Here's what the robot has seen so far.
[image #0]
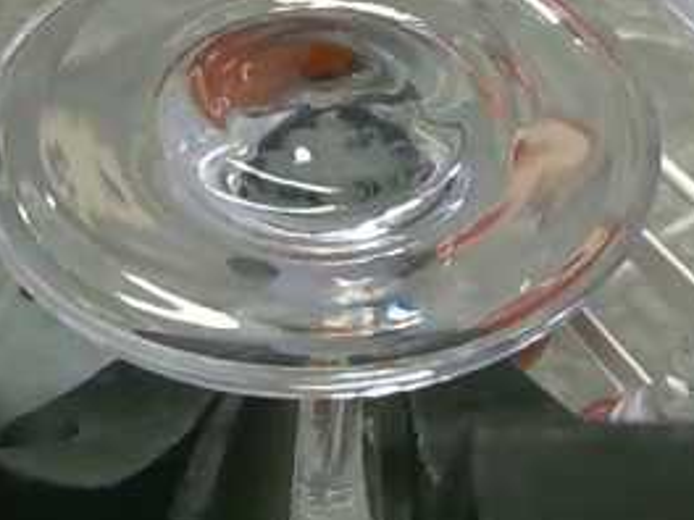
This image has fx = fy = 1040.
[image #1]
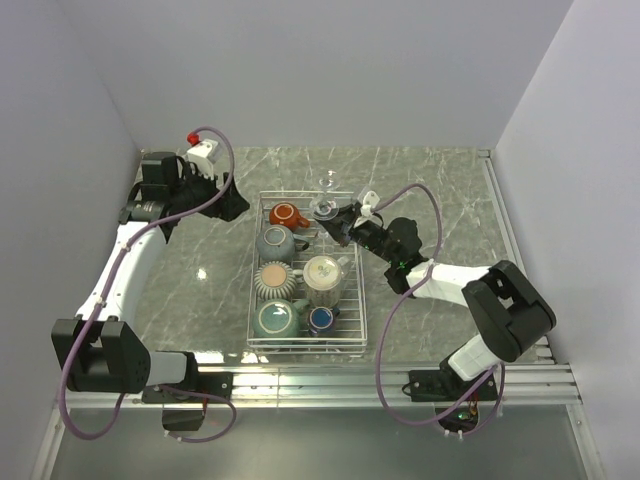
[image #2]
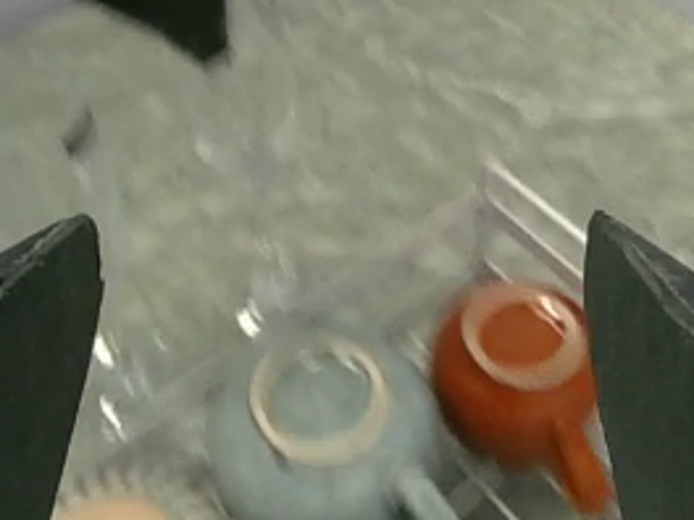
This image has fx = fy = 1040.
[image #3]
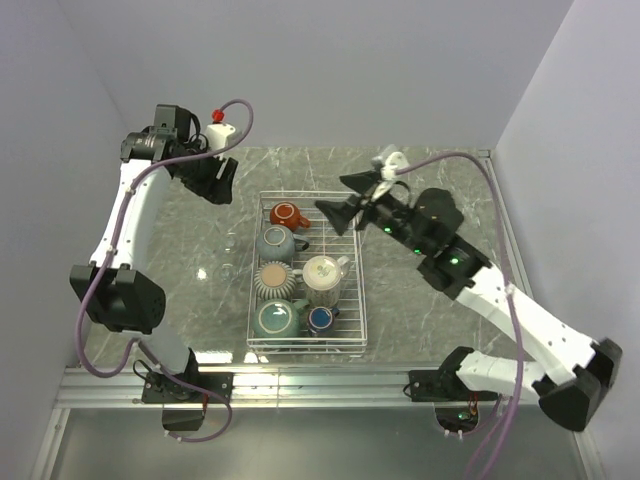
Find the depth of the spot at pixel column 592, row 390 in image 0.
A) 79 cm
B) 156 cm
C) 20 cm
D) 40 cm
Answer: D
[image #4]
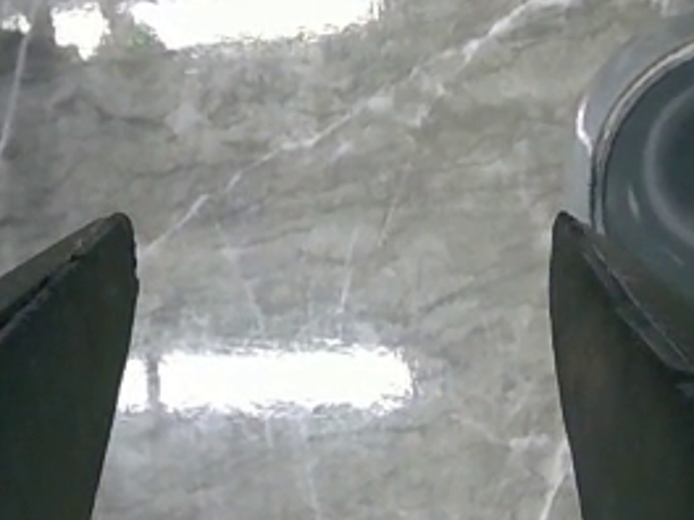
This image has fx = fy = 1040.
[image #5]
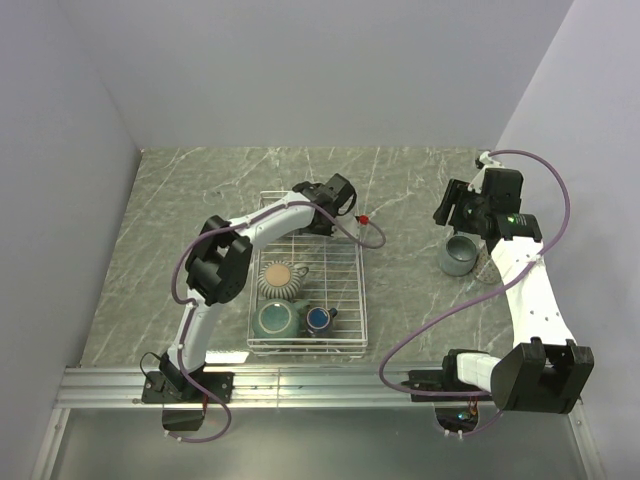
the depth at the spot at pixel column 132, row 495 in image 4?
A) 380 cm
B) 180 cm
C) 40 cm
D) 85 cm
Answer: C
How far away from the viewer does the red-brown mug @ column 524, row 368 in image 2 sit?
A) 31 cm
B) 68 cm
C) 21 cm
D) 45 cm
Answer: D
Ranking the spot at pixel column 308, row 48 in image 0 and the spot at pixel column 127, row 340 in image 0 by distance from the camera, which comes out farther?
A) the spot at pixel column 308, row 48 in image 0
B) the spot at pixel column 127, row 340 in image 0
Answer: A
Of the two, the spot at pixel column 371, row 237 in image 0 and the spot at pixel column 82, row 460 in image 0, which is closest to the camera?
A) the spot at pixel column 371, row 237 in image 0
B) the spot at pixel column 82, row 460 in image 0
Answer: B
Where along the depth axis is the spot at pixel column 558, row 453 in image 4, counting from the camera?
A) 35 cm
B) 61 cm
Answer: A
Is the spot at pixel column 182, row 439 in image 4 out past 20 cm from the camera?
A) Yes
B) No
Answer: A
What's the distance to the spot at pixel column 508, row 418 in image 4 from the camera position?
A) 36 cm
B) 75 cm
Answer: A
